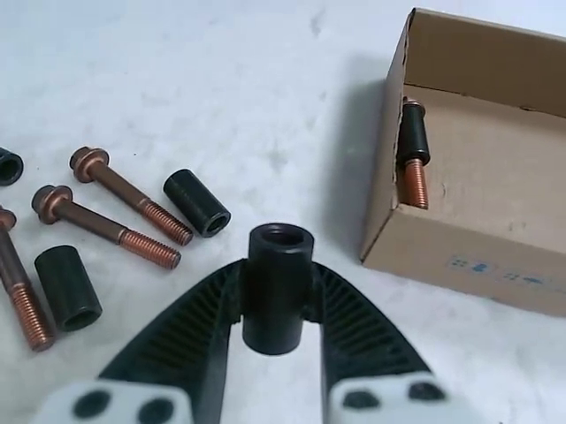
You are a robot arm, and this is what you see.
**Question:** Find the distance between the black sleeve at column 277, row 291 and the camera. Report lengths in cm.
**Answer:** 11.5 cm

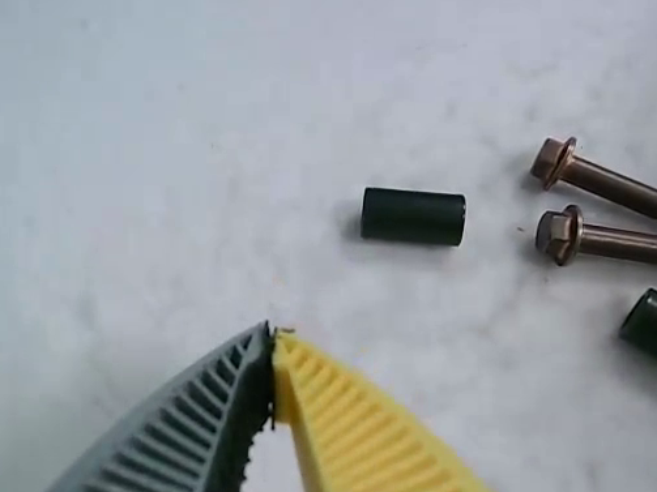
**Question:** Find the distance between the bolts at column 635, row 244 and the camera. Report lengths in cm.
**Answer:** 18.8 cm

